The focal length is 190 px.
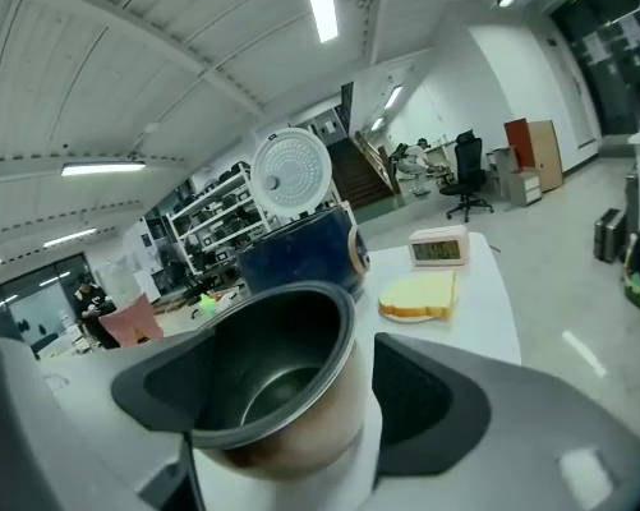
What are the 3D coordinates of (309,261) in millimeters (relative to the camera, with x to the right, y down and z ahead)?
(-18, 10, 342)

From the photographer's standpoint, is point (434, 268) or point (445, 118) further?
point (445, 118)

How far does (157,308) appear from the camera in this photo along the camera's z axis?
159.91 inches

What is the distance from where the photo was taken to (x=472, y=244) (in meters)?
0.424

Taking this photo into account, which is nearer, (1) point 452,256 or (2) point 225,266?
(1) point 452,256

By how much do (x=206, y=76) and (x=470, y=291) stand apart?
2547 millimetres

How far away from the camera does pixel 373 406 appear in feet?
0.660

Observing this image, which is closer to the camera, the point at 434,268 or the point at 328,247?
the point at 328,247

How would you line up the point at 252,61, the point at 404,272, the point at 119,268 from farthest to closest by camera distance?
the point at 119,268 > the point at 252,61 > the point at 404,272

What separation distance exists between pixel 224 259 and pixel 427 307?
362.6cm

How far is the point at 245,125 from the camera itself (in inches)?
110.05

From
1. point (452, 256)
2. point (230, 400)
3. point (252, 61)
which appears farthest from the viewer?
point (252, 61)

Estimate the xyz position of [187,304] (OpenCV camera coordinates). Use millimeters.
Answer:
(-3032, 1204, 3809)

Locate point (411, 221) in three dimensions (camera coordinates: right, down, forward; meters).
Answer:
(1.562, -0.550, 3.130)

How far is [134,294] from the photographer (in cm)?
383.3

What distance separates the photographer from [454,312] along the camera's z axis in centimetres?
28.0

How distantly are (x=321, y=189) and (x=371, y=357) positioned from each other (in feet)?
1.400

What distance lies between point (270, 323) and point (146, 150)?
11.731 ft

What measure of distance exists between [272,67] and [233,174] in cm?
172.7

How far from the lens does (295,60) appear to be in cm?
186.6

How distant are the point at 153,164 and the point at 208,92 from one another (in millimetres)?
1675

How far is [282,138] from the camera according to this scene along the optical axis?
50.5 cm

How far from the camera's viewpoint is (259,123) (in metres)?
2.797
